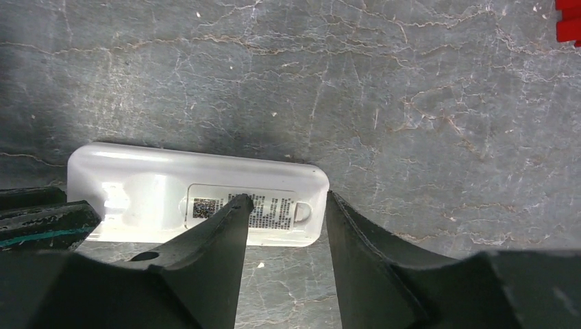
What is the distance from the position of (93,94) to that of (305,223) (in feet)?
0.416

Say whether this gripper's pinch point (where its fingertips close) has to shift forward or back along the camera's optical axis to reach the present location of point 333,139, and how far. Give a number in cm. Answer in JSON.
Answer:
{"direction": "forward", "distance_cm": 3.3}

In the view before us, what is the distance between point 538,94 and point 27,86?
316 millimetres

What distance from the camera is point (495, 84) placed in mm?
205

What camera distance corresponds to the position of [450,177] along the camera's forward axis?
21.4 cm

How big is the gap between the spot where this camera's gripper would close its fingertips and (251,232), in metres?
0.029

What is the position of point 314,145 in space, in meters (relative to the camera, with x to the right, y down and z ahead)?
(0.016, -0.012, 0.180)

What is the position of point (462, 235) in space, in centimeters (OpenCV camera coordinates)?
(13.7, 5.6, 23.2)

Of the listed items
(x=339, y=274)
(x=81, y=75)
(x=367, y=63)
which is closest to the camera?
(x=339, y=274)

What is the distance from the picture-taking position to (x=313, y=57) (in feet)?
0.547

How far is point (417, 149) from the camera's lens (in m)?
0.201

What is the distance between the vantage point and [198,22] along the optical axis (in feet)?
0.483

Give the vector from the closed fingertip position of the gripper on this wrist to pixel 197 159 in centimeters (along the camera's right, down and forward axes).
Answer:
(-4.5, -2.0, 0.1)

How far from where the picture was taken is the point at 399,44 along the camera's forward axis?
0.586ft

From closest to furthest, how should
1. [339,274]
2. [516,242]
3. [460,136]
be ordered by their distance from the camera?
[339,274] < [460,136] < [516,242]

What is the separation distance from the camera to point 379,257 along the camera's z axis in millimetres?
70

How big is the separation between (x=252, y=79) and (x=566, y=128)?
0.252 m

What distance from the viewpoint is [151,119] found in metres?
0.153

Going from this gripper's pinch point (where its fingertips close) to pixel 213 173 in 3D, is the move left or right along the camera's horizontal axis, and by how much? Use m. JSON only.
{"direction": "left", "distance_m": 0.037}

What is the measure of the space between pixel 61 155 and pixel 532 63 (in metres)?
0.301

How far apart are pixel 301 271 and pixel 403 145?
10.8 centimetres

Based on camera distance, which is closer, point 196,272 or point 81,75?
point 196,272

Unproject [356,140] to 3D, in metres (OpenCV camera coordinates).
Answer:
(0.043, -0.016, 0.187)

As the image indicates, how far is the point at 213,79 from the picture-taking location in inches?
6.13

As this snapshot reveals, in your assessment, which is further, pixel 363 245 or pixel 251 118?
pixel 251 118

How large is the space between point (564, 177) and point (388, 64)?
0.648 feet

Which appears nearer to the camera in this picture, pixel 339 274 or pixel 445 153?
pixel 339 274
